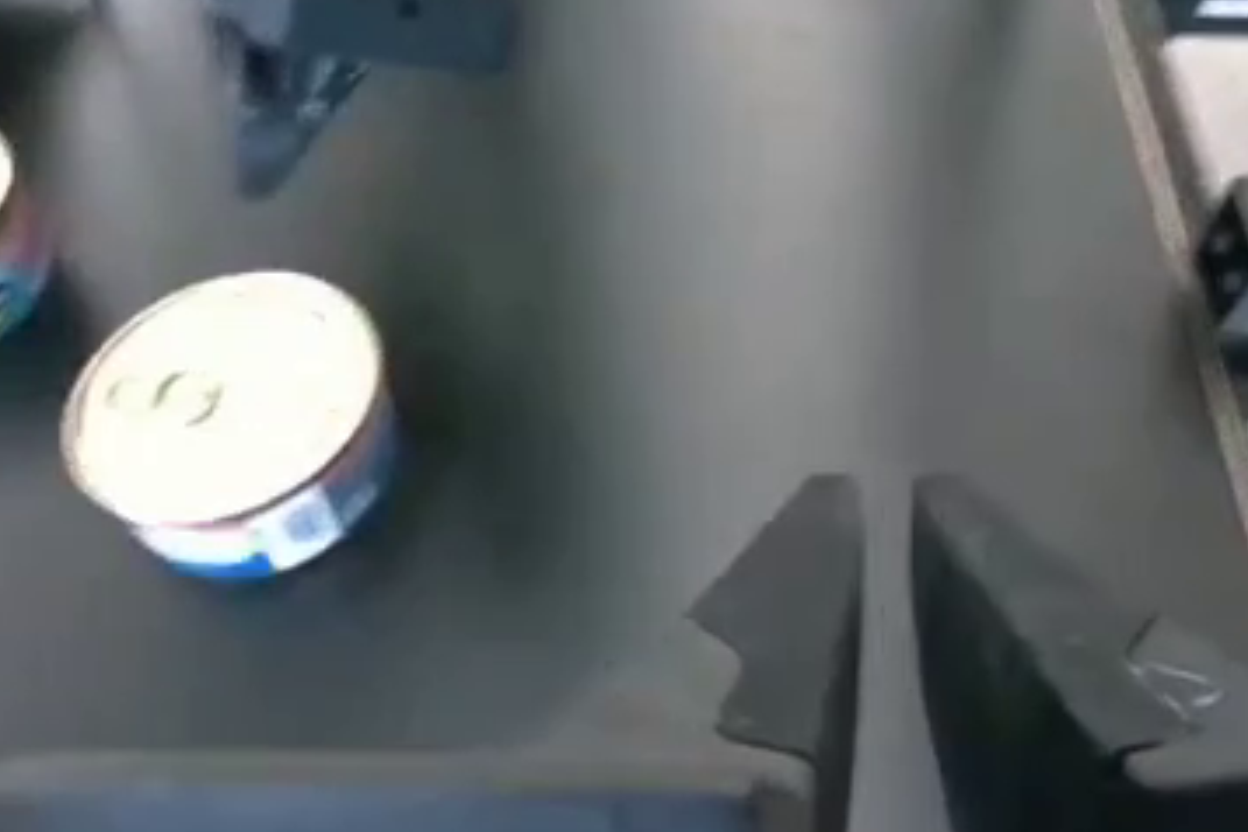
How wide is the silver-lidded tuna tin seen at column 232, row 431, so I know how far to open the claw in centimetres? about 8.6 cm
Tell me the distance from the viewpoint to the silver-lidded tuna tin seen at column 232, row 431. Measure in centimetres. about 31.7 cm
